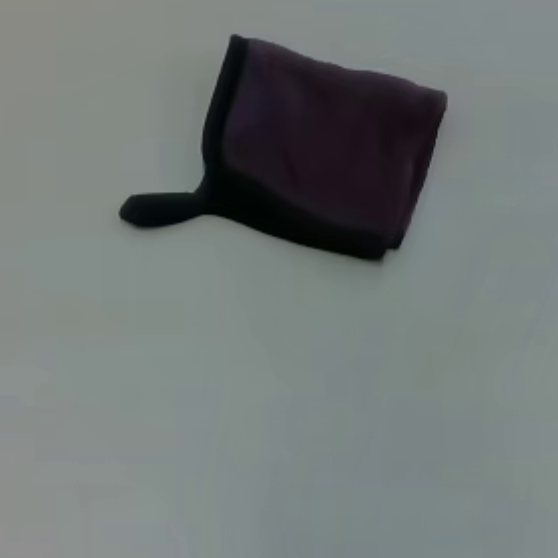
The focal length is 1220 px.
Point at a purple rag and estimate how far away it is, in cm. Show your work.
Position in the image: (324, 141)
Opposite edges: (263, 231), (310, 59)
Apparent span = √((310 − 263)² + (231 − 59)²) = 178 px
Actual span ≈ 9.2 cm
Distance from the camera = focal length × actual span / apparent span = 1220 × 9.2 / 178 = 63.1 cm
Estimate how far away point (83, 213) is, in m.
0.601
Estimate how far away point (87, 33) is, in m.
0.663
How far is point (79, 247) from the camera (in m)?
0.591
